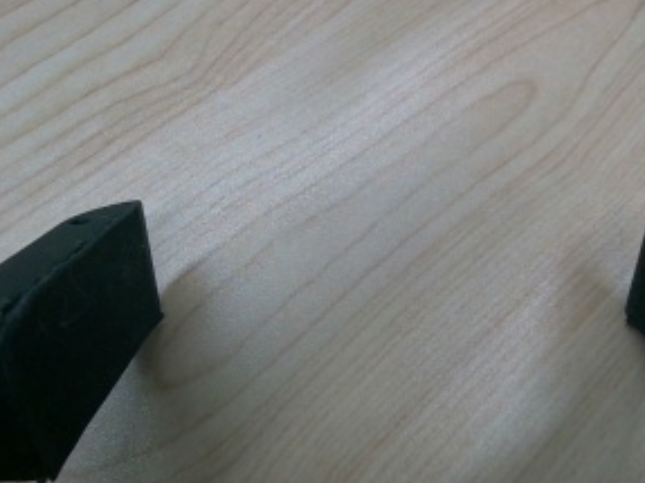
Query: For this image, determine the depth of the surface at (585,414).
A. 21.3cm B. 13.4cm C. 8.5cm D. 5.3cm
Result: C.
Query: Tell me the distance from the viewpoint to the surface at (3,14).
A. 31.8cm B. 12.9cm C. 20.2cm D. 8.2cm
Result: B.
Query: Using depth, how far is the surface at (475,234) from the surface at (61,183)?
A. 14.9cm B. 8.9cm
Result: B.
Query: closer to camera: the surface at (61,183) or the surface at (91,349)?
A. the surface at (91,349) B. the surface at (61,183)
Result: A.
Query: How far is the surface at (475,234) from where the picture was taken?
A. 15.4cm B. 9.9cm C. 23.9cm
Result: B.
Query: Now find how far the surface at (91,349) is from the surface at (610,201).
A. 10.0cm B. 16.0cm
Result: A.
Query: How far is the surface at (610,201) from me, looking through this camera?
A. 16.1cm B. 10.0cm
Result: B.
